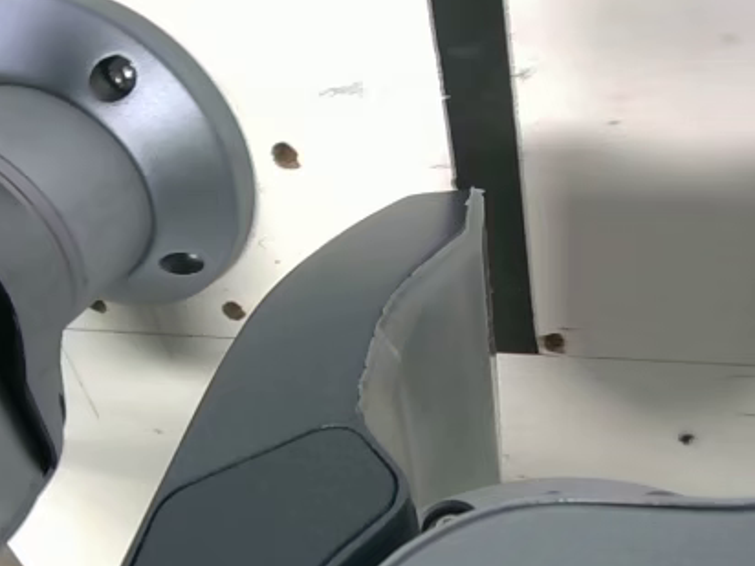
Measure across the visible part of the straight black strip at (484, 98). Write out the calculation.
Physical size ≈ 1.8 cm
Opposite edges: (446, 103), (511, 96)
Apparent size = √((511 - 446)² + (103 - 96)²) = 65 px
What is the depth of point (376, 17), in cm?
19.1
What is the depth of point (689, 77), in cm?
18.2
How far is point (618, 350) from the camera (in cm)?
23.3
